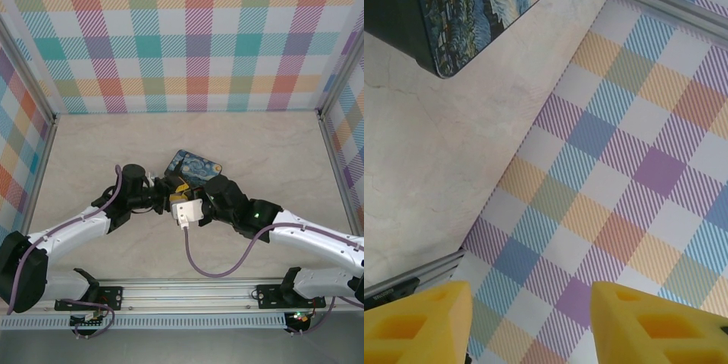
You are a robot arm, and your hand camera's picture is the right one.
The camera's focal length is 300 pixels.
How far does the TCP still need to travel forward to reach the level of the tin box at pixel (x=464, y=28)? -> 11.7 cm.
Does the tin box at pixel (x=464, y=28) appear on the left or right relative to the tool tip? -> Left.
